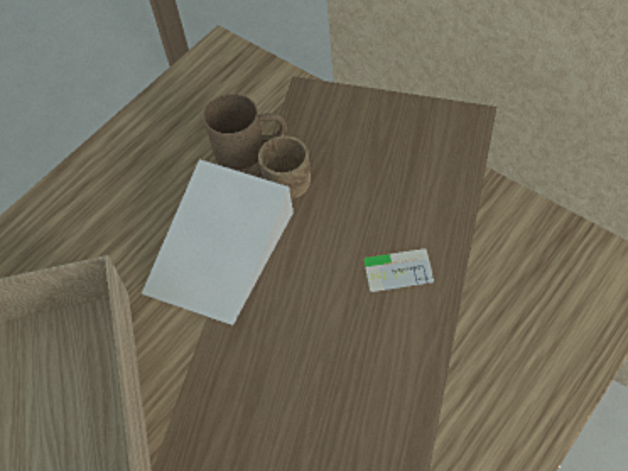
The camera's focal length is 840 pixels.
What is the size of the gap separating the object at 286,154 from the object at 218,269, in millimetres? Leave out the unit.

13

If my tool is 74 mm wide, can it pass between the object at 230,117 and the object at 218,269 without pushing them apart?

no

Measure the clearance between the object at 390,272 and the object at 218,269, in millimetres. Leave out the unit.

121

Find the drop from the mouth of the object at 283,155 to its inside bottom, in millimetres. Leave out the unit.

56

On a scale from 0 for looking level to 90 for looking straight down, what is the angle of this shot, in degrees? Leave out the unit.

55

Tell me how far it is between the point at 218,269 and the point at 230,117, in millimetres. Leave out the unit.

252

